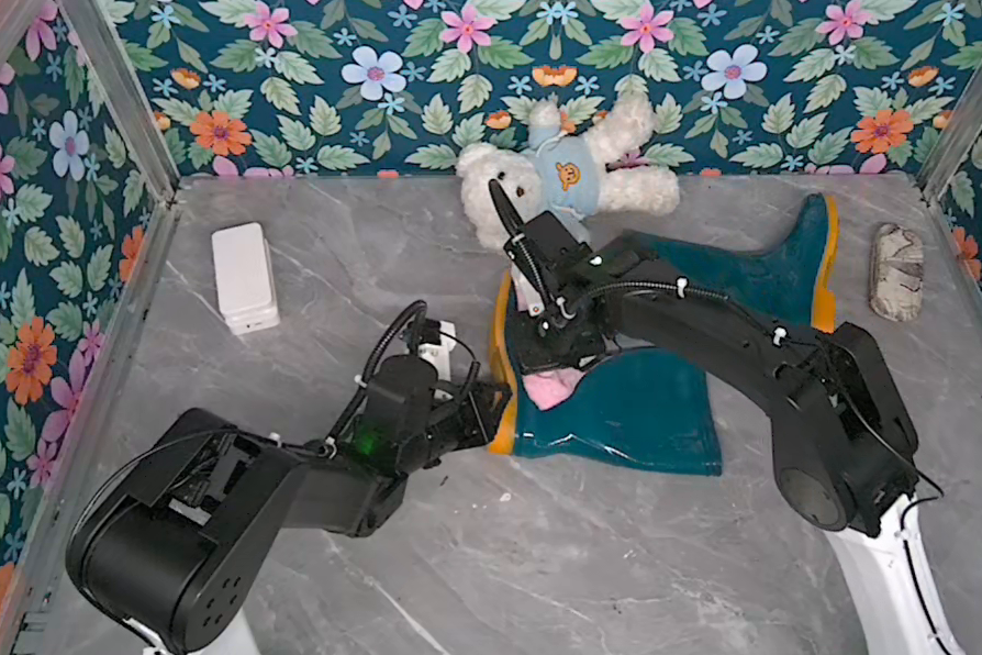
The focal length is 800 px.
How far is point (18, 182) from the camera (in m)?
0.925
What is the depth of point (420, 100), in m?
1.155
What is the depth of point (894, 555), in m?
0.599
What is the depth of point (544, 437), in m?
0.912
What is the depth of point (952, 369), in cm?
101.7
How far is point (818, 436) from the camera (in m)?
0.552
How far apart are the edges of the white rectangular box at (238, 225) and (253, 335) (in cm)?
15.5
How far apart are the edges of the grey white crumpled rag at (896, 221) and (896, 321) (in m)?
0.152
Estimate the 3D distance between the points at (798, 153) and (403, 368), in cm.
76.5
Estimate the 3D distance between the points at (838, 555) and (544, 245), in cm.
36.6
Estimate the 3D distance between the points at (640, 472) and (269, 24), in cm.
73.6
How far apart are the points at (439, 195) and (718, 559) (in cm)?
62.8
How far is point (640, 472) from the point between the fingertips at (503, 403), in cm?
17.8
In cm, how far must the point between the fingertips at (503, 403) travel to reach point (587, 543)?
17.9
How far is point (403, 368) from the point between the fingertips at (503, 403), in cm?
20.4
